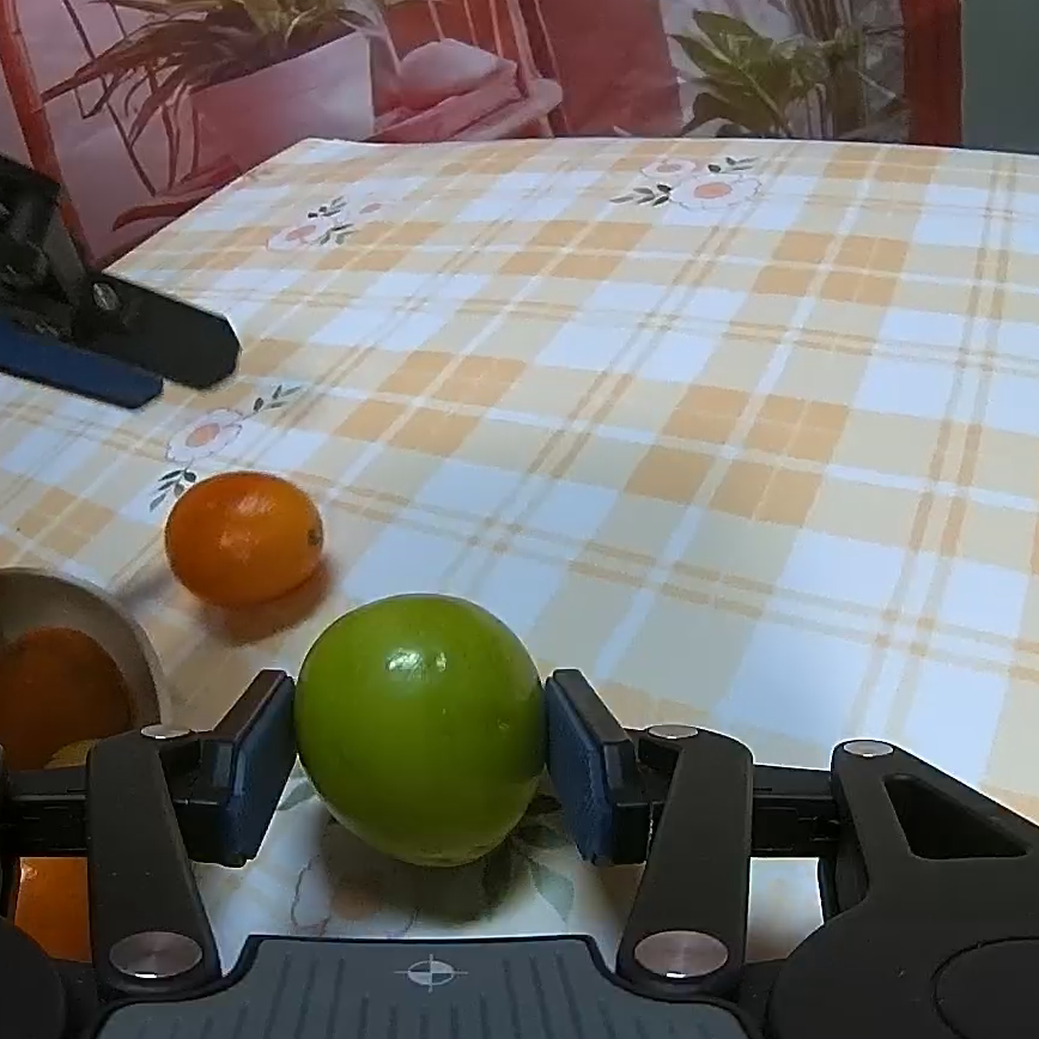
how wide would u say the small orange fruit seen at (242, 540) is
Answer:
Around 4.1 cm, I'd say.
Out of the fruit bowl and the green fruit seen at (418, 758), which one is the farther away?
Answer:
The fruit bowl, it's more distant.
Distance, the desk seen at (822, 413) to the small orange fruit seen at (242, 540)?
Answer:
roughly 15.5 cm
